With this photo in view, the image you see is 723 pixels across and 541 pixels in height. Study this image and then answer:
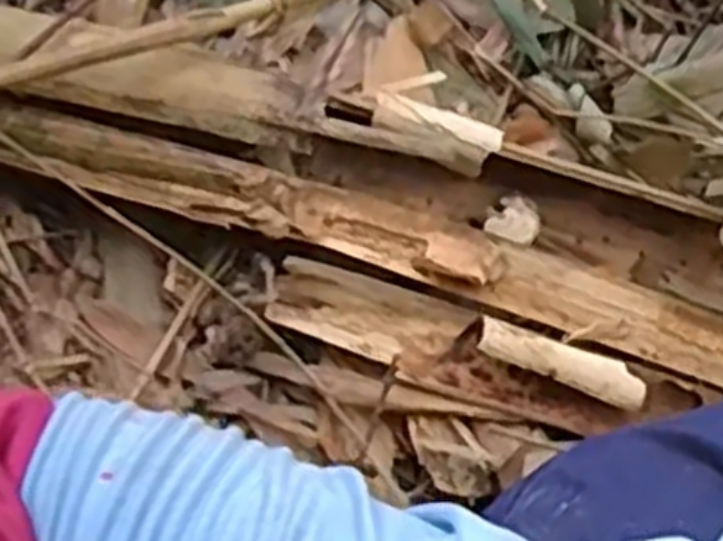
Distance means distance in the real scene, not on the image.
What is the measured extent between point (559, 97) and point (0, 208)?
37.0 centimetres

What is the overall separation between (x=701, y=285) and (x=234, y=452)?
520mm

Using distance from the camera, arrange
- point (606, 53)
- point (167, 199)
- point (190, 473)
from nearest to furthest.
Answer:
1. point (190, 473)
2. point (167, 199)
3. point (606, 53)

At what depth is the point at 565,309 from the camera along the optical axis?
27.01 inches

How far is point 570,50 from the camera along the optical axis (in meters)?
0.784

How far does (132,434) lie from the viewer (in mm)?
316

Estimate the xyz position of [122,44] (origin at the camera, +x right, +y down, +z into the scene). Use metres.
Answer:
(-0.146, -0.139, 0.689)

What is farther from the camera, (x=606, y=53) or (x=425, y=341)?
(x=606, y=53)

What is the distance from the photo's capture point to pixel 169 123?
0.699m

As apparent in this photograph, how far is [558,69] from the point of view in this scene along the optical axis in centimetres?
76.2

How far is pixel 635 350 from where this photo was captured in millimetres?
688

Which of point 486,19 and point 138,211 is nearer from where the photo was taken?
point 138,211

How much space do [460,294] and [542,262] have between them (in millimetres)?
58

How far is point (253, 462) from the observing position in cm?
30.5

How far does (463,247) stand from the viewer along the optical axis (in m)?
0.687

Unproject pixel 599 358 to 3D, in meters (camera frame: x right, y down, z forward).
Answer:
(0.145, 0.054, 0.668)

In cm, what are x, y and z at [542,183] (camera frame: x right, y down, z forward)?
(12.4, -6.0, 75.2)

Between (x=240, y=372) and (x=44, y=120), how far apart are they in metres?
0.191

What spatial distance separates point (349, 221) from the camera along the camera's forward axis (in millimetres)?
690

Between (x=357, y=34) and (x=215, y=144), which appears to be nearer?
(x=215, y=144)

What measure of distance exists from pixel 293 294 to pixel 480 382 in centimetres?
12.7

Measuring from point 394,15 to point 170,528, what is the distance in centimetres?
56.4

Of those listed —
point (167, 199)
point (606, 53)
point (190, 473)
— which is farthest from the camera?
point (606, 53)
